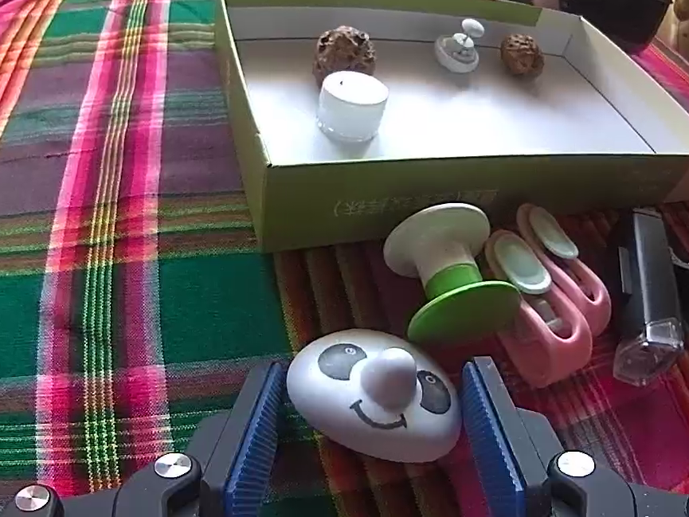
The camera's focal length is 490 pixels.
### Along the viewing direction, how far away is the box near x=585, y=136? Round it.
roughly 0.25 m

### Need the farther of the plaid cloth and the small white knob near x=386, y=377 from the camera.
the plaid cloth

### Does the small white knob near x=386, y=377 measure less than 0.03 m from side to side? True or false?
true

